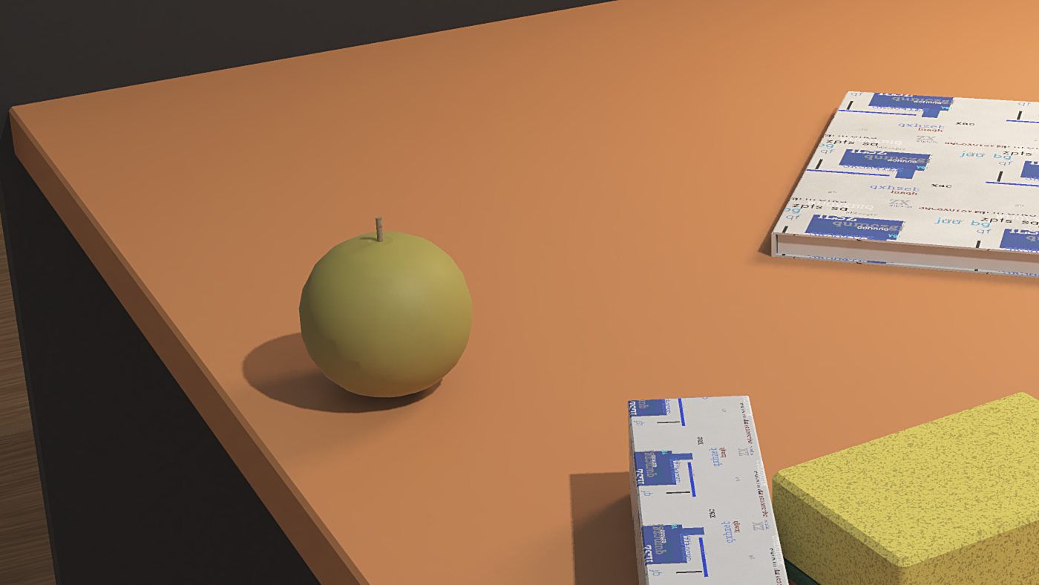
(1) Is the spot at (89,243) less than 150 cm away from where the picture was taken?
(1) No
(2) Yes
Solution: 2
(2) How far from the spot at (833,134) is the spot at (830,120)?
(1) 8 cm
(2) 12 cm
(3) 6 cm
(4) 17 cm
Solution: 3
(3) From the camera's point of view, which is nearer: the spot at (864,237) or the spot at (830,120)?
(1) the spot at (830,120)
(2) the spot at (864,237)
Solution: 2
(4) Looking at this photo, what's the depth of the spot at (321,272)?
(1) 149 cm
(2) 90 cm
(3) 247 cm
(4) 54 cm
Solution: 2
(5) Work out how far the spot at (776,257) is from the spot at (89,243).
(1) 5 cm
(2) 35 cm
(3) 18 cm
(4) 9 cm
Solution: 2
